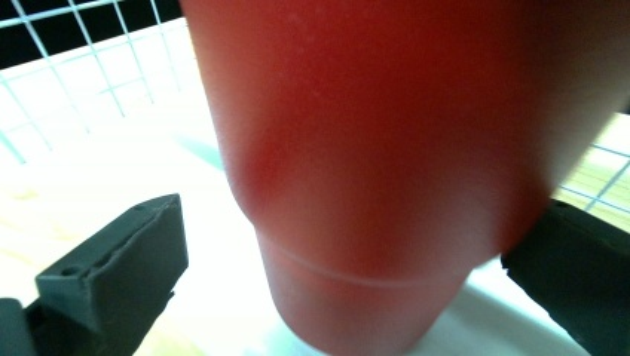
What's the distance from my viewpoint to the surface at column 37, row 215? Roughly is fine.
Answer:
about 188 mm
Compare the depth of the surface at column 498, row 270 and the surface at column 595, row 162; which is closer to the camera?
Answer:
the surface at column 498, row 270
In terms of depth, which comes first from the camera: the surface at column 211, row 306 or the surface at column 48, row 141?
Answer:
the surface at column 211, row 306
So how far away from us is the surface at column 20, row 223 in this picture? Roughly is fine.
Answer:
about 185 mm
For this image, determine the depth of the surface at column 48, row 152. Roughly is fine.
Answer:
about 229 mm
